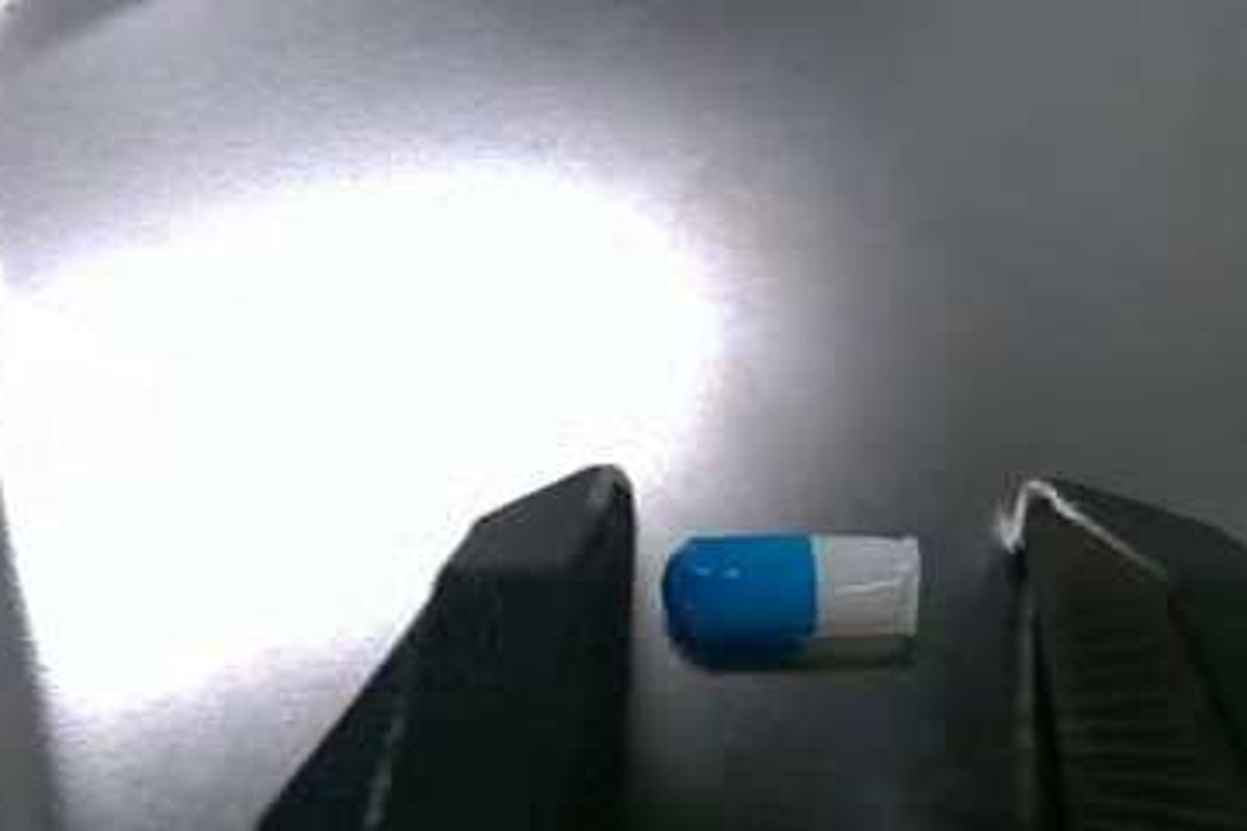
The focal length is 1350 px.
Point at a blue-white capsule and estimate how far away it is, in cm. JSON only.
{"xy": [794, 593], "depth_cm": 9.8}
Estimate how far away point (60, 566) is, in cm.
10.0
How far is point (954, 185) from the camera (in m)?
0.12
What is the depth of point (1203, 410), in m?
0.11
